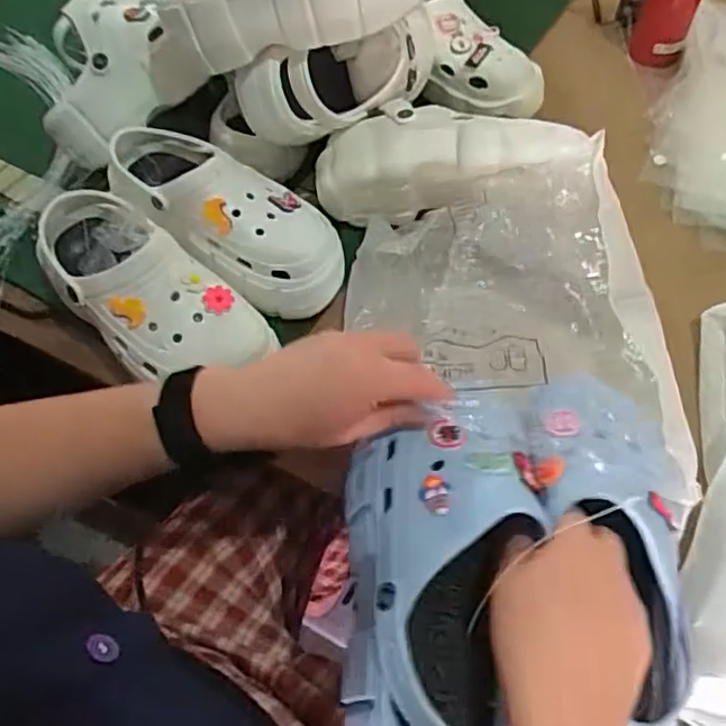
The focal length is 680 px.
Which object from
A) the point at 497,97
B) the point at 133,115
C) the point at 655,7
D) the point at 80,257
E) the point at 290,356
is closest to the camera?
the point at 290,356

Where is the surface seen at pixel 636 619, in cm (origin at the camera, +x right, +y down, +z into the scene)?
(14.7, 13.8, 36.7)

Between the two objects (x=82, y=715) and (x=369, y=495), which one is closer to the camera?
(x=82, y=715)

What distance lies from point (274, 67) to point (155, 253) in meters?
0.200

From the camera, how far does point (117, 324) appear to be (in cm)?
55.4

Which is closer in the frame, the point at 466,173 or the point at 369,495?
the point at 369,495

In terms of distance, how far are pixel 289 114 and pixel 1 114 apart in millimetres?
365

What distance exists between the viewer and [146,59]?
0.658 meters

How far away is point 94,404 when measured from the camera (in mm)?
431

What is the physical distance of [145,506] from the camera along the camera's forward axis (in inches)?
28.64

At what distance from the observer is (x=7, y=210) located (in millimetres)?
688

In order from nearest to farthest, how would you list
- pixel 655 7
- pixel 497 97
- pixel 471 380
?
pixel 471 380 → pixel 497 97 → pixel 655 7

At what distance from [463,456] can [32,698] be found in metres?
0.265

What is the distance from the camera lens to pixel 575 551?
15.06 inches

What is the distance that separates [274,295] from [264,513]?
8.67 inches

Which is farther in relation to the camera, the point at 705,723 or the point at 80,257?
the point at 80,257

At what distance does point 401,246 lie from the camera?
638 millimetres

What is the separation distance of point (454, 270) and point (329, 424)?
0.232 metres

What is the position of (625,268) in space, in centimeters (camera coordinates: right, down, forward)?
(22.6, -8.2, 58.6)

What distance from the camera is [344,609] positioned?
109.4 centimetres

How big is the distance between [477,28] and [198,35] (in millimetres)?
331

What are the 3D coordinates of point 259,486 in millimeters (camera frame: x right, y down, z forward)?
(-104, 123, 679)

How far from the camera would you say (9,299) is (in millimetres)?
651
